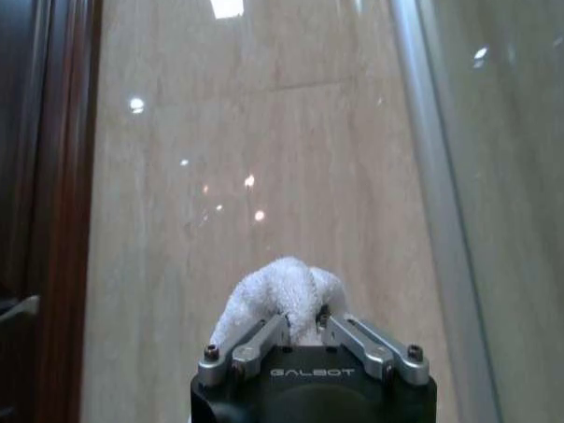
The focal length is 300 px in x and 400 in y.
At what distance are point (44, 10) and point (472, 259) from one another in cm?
91.6

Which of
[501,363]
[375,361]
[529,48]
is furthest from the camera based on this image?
[529,48]

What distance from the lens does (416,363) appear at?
0.408ft

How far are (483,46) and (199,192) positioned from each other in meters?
0.475

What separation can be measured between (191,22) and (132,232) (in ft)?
0.954

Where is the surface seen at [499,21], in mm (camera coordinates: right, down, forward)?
(348, -229, 479)

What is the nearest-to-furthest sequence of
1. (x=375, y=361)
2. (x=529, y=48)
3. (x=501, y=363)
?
(x=375, y=361), (x=501, y=363), (x=529, y=48)

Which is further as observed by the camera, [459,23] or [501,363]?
[459,23]

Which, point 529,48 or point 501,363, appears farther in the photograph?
point 529,48

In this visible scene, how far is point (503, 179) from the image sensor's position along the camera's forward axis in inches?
16.84

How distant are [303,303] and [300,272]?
0.69 inches

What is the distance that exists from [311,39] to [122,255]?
394mm

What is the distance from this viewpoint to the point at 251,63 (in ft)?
1.665

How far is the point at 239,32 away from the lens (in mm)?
523

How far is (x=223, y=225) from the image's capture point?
45.3cm

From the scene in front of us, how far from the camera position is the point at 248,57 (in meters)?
0.511

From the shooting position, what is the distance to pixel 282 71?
500 millimetres

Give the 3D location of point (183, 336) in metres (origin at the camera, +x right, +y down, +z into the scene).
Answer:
(-0.137, 0.131, 0.424)

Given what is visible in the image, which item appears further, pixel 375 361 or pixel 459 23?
pixel 459 23

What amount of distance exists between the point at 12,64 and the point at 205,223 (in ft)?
1.871

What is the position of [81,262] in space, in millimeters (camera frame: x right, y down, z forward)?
(-289, 56, 442)

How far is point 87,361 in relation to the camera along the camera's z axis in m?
0.426

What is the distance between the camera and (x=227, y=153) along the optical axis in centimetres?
47.7
